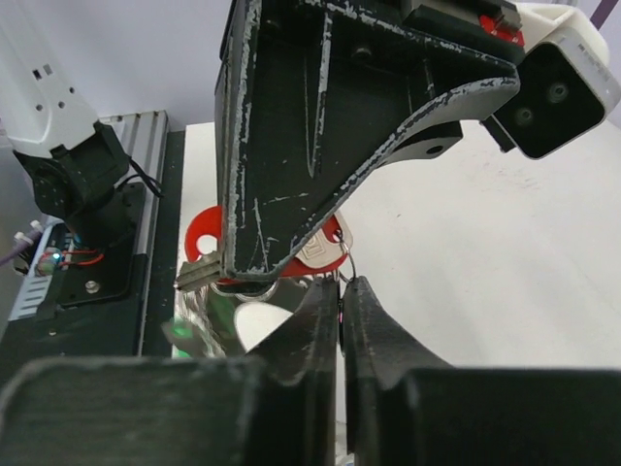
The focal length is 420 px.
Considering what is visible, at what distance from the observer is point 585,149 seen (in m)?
0.613

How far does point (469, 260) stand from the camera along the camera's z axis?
0.470m

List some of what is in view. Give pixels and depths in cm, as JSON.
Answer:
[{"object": "silver key", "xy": [198, 273], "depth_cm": 11.7}, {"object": "red tag", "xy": [200, 234], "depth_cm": 11.9}]

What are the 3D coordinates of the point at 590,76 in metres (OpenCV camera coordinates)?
(0.115, -0.064, 0.161)

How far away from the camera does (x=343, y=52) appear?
13.6 cm

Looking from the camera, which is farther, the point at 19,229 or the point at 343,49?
the point at 19,229

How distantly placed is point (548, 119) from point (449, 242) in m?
0.325

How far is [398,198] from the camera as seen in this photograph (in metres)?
0.555

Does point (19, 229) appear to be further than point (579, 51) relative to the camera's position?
Yes

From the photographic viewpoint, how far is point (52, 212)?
456 mm

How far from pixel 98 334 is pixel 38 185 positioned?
15.8cm

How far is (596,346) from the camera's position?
38.3 cm

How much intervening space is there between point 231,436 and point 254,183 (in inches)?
3.67

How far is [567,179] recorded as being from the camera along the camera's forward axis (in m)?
0.567

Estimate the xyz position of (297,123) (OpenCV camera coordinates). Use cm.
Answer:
(-0.4, -3.3, 12.8)

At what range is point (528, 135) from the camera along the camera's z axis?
0.191 m

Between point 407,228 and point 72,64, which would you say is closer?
point 407,228

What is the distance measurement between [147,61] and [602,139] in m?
0.745
